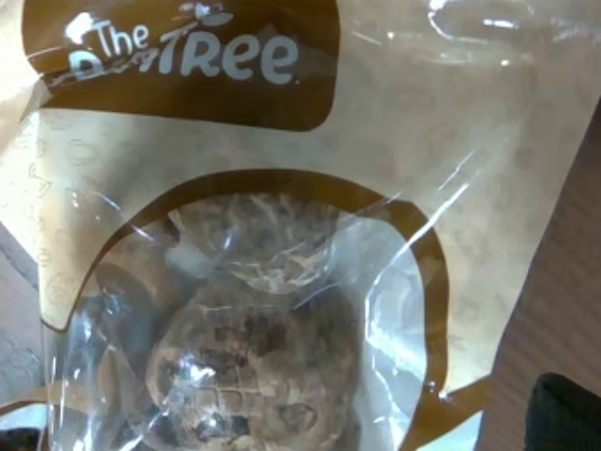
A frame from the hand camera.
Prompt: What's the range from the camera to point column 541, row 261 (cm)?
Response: Maybe 16.2 centimeters.

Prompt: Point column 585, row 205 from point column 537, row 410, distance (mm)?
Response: Around 85 millimeters.

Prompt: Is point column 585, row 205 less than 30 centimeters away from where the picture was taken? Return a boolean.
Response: true

